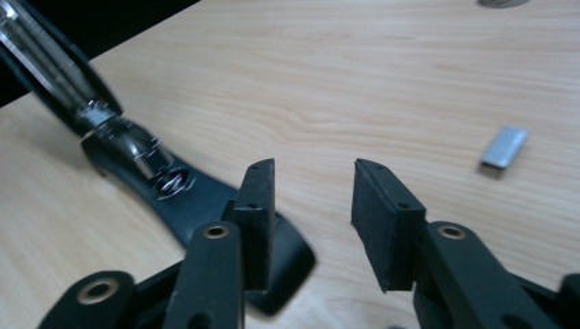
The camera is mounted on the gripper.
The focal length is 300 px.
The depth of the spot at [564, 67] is 9 in.
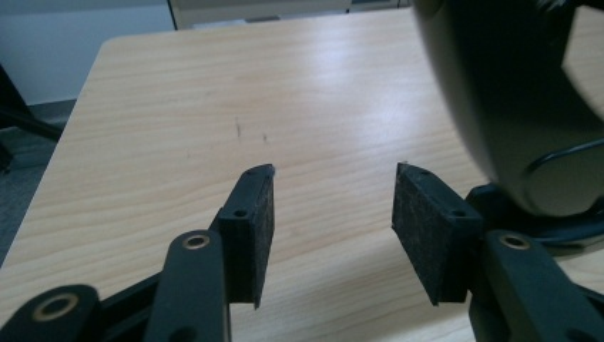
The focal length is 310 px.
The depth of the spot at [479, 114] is 4 in.
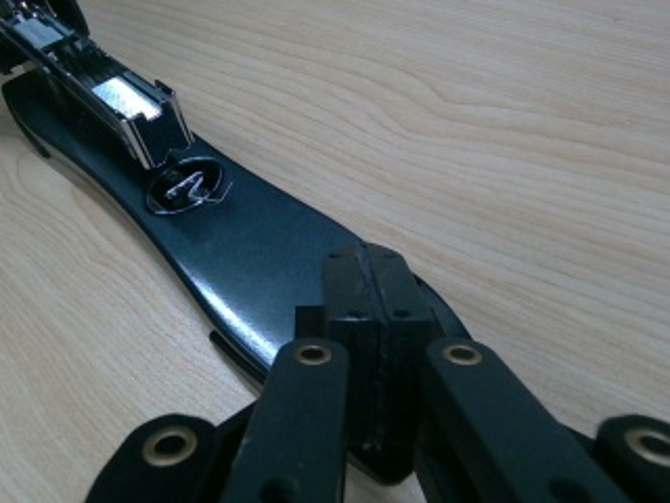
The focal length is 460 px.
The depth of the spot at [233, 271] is 5 in.
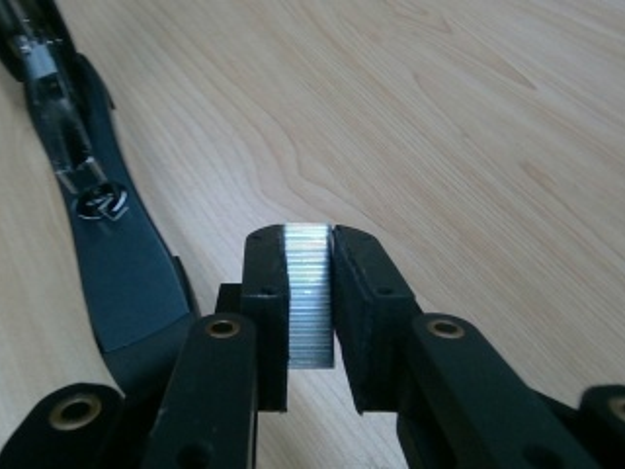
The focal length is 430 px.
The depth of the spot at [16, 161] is 10 in.
